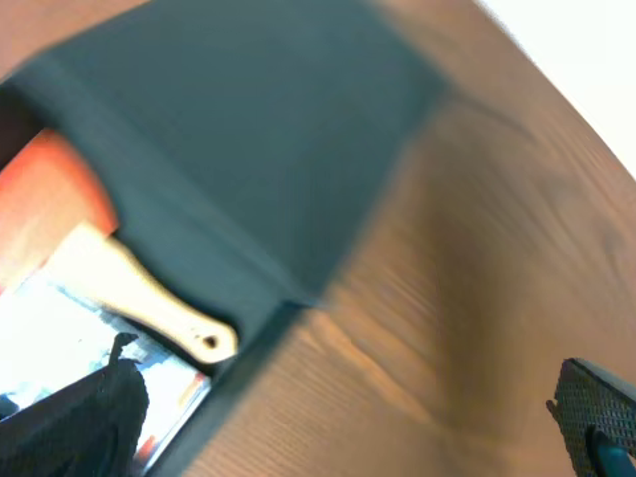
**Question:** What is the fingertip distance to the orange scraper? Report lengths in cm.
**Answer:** 27.2 centimeters.

